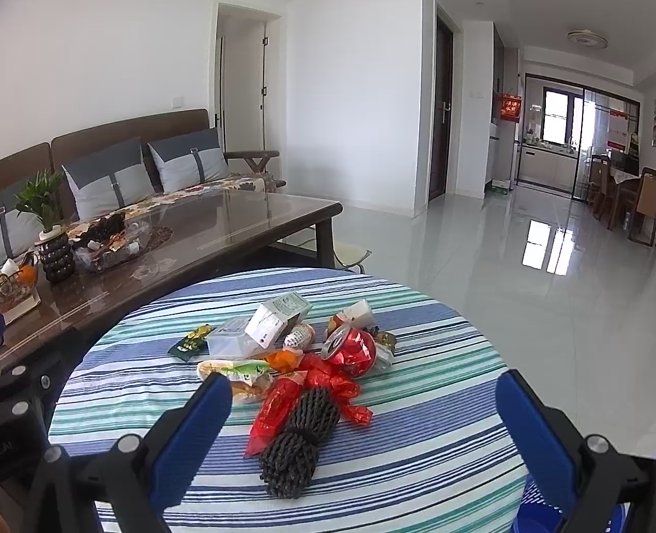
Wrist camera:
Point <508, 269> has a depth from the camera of 5.8 ft.
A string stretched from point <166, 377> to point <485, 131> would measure 12.7 ft.
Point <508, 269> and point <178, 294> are 6.0 ft apart.
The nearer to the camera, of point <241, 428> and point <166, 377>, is point <241, 428>.
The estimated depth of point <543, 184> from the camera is 14.7 ft.
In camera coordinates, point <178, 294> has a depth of 2.0 ft.
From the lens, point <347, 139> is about 8.9 ft away.
